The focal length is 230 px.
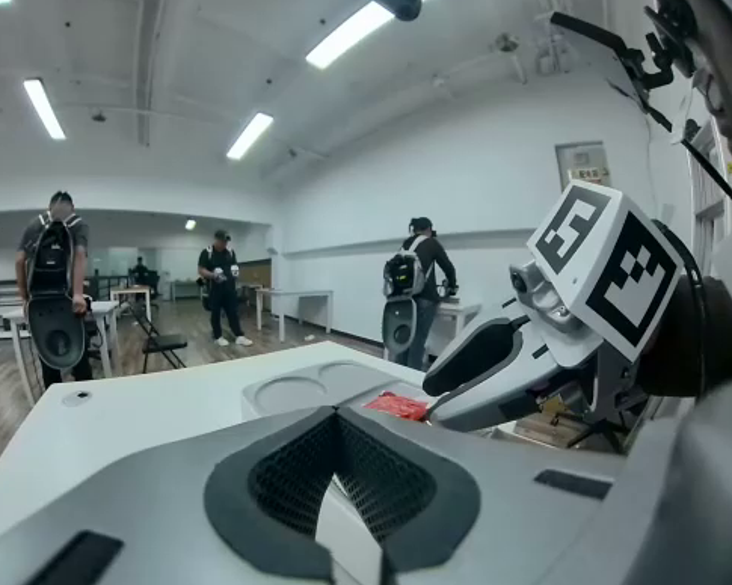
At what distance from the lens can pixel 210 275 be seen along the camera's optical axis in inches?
96.46

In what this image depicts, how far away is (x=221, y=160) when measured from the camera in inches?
132.46

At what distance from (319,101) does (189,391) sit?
3412mm

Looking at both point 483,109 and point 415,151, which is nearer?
point 483,109

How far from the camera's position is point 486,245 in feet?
7.245

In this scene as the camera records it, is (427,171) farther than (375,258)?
No

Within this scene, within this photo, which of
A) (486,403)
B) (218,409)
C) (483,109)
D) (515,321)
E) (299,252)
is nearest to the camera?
(486,403)

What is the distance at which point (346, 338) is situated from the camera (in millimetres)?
3468

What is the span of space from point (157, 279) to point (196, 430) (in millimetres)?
6188

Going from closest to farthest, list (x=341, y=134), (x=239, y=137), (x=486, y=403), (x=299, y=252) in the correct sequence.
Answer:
1. (x=486, y=403)
2. (x=239, y=137)
3. (x=341, y=134)
4. (x=299, y=252)

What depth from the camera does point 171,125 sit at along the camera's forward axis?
7.299 ft

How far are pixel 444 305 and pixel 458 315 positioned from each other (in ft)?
0.592

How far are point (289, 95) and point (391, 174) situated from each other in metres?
1.686

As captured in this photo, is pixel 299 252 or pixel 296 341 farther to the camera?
pixel 299 252

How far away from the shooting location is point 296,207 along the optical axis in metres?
4.084

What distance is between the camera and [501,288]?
7.066 feet

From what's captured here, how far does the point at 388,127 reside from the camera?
2666 millimetres

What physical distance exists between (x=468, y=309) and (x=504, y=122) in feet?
6.185

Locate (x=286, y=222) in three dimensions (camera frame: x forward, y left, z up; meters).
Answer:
(4.359, 1.613, 1.456)

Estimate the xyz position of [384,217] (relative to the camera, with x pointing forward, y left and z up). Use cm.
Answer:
(288.1, -24.5, 96.3)

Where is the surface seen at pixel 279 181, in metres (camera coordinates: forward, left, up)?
(4.308, 1.765, 2.373)

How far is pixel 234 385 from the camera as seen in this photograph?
0.403 metres

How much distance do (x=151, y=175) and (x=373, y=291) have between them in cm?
415.4
